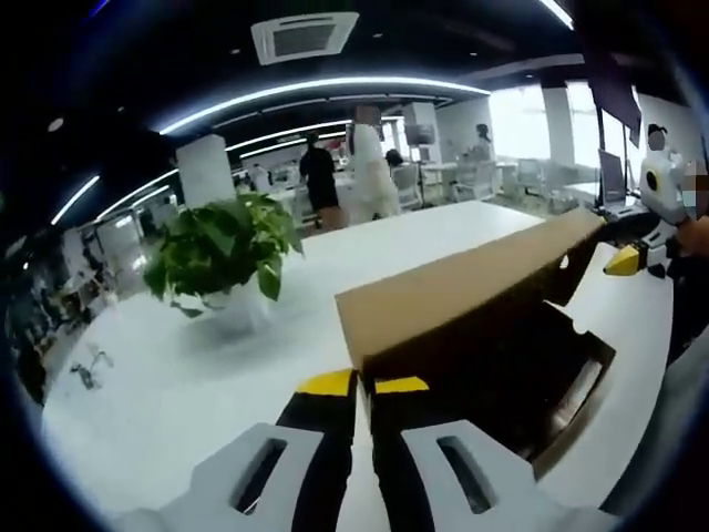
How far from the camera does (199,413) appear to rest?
0.267 m

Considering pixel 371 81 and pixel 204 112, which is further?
pixel 371 81

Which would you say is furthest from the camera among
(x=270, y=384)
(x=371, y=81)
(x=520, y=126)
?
(x=520, y=126)

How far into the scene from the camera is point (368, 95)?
4.500 m

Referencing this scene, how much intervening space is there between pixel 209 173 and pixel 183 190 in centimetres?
76.9

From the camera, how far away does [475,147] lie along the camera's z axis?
9.632 feet

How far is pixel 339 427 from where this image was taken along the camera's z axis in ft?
0.206

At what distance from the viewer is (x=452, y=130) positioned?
17.990 ft

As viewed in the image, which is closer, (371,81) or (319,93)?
(371,81)

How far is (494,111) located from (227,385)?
640.1cm

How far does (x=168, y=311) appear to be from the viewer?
596mm

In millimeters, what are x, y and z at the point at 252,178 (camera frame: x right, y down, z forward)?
(-2668, -2041, 4910)

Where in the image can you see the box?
(487, 333)

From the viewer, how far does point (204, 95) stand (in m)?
2.339

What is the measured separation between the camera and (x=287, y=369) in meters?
0.365

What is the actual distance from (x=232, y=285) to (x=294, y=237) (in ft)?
0.625

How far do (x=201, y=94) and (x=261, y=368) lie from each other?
417.3 cm

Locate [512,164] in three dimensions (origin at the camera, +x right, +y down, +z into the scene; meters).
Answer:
(3.073, -2.051, 3.798)
